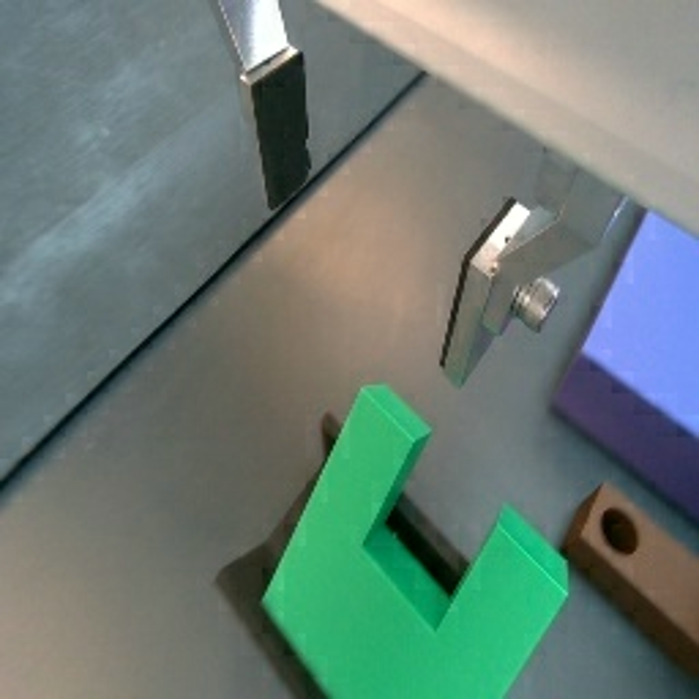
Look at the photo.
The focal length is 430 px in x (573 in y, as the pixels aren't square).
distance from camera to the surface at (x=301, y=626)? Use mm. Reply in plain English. The surface at (x=301, y=626) lies at roughly 204 mm from the camera.
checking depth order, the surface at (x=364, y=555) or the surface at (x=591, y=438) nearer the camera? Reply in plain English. The surface at (x=364, y=555) and the surface at (x=591, y=438) differ in depth, and the closer of them is the surface at (x=364, y=555).
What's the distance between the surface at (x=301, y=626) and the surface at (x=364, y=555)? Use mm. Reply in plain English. Going straight from the surface at (x=301, y=626) to the surface at (x=364, y=555) covers 45 mm.
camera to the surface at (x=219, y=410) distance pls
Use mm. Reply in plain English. The distance between the lens and the surface at (x=219, y=410) is 293 mm.
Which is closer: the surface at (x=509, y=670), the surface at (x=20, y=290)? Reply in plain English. In the comparison between the surface at (x=509, y=670) and the surface at (x=20, y=290), the closer to the camera is the surface at (x=509, y=670).
